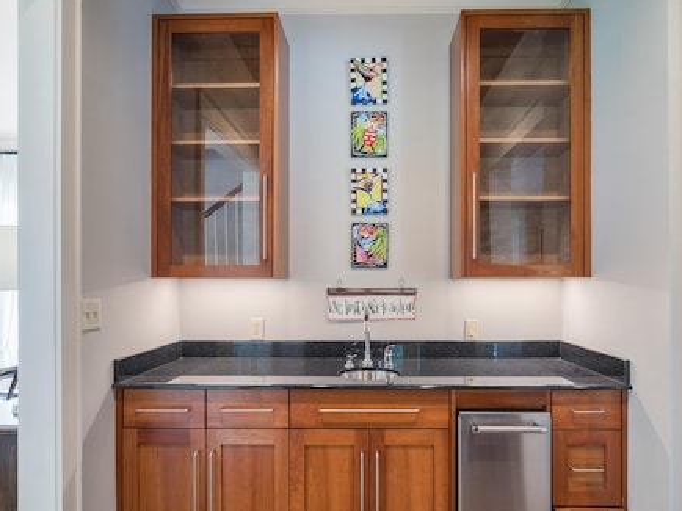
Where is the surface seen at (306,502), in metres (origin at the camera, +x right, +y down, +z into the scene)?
(-0.14, 1.03, 1.97)

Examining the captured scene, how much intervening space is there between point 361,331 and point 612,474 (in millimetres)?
1322

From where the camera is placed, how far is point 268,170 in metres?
2.32

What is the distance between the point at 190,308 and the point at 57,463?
1.13 m

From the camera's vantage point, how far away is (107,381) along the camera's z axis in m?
1.96

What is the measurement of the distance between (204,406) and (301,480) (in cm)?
51

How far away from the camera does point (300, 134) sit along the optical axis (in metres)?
2.67

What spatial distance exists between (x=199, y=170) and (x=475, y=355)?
1.71 meters

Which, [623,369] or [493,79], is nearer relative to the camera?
[623,369]

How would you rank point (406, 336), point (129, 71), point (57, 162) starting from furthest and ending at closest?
point (406, 336)
point (129, 71)
point (57, 162)

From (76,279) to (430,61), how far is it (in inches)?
79.9

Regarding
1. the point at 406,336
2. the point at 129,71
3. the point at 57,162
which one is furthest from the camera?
the point at 406,336

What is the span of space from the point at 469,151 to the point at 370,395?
1217 mm

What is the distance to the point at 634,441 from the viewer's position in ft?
5.99

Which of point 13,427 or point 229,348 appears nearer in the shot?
point 13,427

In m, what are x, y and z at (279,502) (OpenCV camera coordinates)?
(-0.25, 1.03, 1.97)

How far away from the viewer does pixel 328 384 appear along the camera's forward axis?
200 cm

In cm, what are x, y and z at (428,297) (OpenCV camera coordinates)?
(48, 23, 260)

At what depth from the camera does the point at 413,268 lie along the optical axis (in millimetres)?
2616

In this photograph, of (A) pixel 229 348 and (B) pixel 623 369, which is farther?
(A) pixel 229 348

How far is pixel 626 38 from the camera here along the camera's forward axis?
1.96 metres

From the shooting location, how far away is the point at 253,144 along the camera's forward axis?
2364 millimetres

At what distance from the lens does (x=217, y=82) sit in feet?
7.87
